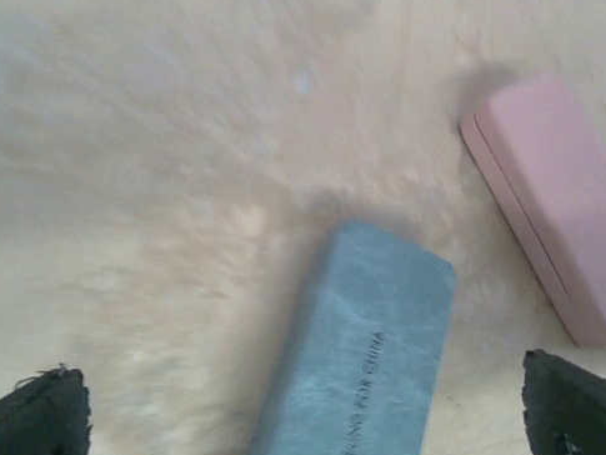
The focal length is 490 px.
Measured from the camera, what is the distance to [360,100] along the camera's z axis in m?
0.287

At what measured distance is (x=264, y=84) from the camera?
0.268 meters

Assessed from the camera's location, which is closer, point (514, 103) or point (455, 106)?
point (514, 103)

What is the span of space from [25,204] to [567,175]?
0.936ft

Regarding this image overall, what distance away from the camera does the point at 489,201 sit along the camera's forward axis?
11.80 inches

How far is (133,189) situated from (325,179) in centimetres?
10.0

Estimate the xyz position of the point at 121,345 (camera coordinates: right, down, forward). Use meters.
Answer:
(-0.079, 0.051, 0.211)

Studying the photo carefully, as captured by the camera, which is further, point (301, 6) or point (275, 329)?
point (301, 6)

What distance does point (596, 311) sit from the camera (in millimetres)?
269

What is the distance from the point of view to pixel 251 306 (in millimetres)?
235

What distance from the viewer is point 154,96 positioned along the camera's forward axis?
0.245 metres

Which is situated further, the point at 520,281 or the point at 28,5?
the point at 520,281

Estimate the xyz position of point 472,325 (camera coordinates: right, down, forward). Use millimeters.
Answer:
(94, 54, 273)

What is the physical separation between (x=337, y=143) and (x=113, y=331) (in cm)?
15.2

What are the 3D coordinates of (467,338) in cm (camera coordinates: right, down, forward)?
(9.0, 6.1, 27.0)

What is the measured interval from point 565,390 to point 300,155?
20.0 centimetres

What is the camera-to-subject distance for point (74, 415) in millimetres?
93

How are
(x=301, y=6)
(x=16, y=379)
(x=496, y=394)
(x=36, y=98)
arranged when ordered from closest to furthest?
1. (x=16, y=379)
2. (x=36, y=98)
3. (x=496, y=394)
4. (x=301, y=6)

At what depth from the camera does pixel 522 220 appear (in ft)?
0.946

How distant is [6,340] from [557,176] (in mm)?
290

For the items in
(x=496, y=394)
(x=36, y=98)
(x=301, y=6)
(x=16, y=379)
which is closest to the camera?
(x=16, y=379)

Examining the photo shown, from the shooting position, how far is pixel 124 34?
248 millimetres

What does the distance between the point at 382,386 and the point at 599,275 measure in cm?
15.0
